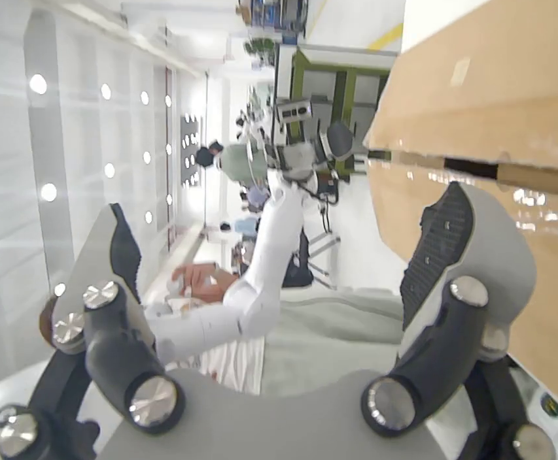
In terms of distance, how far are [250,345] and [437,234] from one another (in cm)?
86.3

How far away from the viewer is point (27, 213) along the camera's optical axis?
4.267 metres

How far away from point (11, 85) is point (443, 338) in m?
5.355

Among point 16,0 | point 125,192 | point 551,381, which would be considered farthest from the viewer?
point 125,192

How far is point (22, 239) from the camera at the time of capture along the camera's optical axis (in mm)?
4265

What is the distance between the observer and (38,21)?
3822mm

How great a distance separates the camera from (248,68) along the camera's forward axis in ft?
19.151

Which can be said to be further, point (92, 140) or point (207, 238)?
point (207, 238)

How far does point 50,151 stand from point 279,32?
3.966m

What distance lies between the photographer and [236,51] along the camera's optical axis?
226.09 inches

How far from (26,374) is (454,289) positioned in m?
0.516

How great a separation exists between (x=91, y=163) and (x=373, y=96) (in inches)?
191.77

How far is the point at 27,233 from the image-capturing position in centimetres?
431.7

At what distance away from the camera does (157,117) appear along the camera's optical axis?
20.967ft

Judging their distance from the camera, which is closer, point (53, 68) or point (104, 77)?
point (53, 68)

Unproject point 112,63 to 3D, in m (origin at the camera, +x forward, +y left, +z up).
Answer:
(5.068, 2.924, 2.867)

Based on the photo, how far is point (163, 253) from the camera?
6.665 m

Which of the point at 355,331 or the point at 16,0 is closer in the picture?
the point at 355,331

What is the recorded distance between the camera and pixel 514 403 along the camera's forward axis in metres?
0.072

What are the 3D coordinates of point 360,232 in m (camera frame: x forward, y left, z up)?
(2.710, -0.693, -0.024)

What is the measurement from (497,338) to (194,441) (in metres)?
0.072

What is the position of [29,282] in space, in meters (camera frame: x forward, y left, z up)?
(4.447, 3.510, -0.749)

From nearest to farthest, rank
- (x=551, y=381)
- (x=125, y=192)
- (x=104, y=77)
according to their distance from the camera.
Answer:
(x=551, y=381)
(x=104, y=77)
(x=125, y=192)
